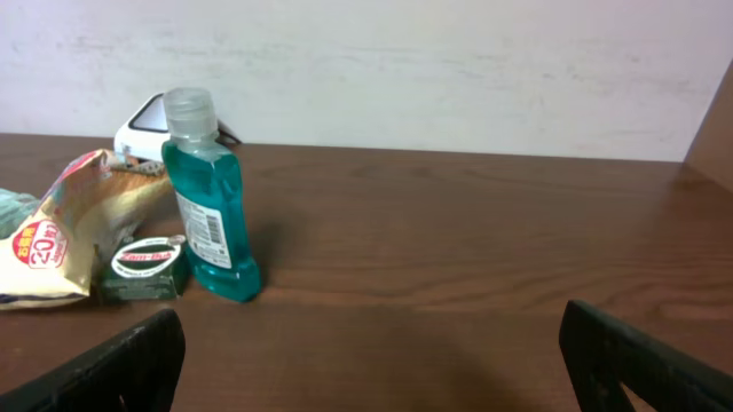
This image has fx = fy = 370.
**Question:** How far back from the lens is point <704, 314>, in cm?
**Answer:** 33.1

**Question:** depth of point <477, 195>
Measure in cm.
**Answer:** 49.9

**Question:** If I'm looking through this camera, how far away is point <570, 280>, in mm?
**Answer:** 361

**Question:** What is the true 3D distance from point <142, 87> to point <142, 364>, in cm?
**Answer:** 61.1

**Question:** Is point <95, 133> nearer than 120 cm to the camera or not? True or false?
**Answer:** true

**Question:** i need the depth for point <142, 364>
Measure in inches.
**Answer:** 3.0

